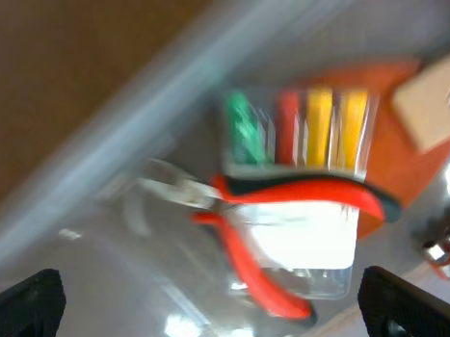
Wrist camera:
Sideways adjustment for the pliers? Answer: 56 millimetres to the right
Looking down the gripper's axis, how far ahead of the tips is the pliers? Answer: 58 millimetres
